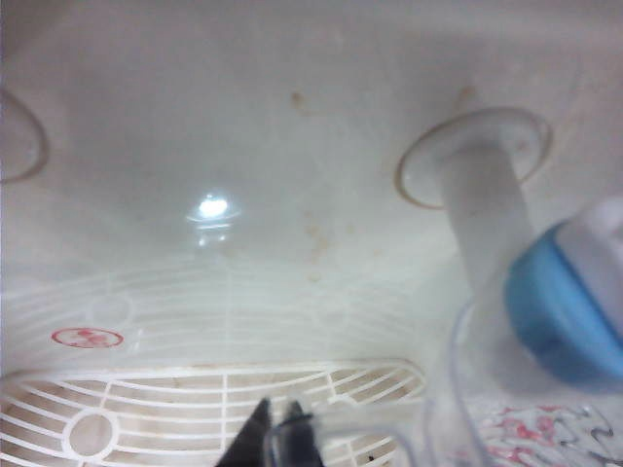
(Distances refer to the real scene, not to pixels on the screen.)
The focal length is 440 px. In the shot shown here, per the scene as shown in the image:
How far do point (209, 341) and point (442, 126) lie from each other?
0.15 meters

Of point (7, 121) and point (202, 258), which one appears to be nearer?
point (7, 121)

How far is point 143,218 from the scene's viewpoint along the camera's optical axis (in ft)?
0.36

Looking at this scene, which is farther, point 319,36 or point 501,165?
point 501,165

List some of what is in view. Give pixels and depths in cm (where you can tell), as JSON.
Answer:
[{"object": "clear plastic mug", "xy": [362, 421]}, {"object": "white drip grid", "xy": [196, 413], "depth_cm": 22.4}, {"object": "cold water outlet", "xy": [560, 305]}]

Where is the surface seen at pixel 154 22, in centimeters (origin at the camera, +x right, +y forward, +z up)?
(-2.5, 6.6, 3.1)

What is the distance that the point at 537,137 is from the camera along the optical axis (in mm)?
96

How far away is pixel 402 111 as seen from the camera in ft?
0.28

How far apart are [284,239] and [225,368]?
5.32 inches

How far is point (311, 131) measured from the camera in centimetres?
8.8

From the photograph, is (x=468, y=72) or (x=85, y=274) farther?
(x=85, y=274)

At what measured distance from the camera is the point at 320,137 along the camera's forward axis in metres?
0.09

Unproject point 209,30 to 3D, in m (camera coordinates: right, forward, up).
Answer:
(-0.017, 0.068, 0.031)

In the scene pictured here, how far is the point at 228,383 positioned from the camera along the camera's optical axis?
0.23m

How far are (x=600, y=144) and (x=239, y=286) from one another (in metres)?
0.11

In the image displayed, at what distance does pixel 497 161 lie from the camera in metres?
0.10

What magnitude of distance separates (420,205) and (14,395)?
215 millimetres

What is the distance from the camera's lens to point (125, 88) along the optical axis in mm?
75
